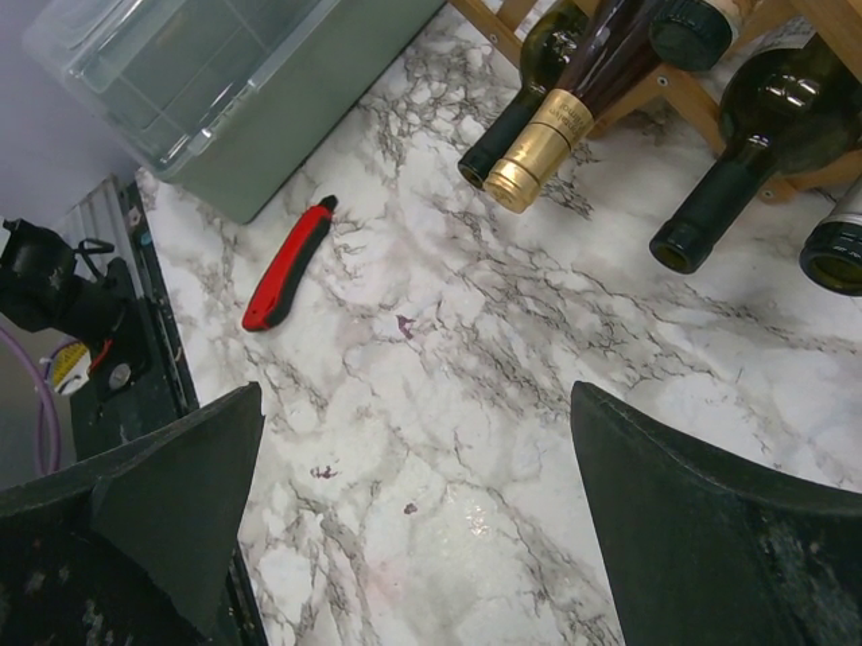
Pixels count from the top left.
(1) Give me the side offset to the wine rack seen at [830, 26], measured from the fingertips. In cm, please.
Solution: right 18.6 cm
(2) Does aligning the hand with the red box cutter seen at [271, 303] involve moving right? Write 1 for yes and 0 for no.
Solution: 0
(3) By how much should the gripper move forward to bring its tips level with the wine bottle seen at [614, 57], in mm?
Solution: 204 mm
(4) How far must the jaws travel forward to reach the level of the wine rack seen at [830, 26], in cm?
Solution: 17.4 cm
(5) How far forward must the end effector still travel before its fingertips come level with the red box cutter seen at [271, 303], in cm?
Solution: 25.3 cm
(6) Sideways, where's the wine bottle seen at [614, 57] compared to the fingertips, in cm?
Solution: right 10.1 cm
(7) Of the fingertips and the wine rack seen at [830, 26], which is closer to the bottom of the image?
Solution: the fingertips
